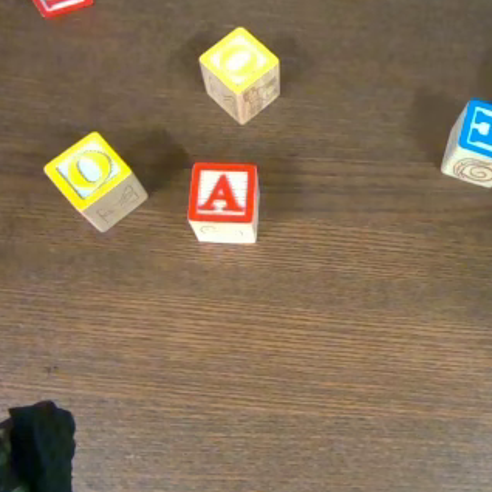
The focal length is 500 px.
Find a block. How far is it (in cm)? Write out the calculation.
Position in the image: (90, 172)
Endpoints: (69, 149), (126, 216)
Span in pixels = sqrt((126 - 69)^2 + (216 - 149)^2) = 88 px
Actual span: about 4.2 cm
Distance from the camera = focal length * actual span / span in pixels = 500 * 4.2 / 88 = 23.9 cm
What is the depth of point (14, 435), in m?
0.08
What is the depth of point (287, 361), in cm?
24.5
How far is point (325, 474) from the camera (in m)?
0.23
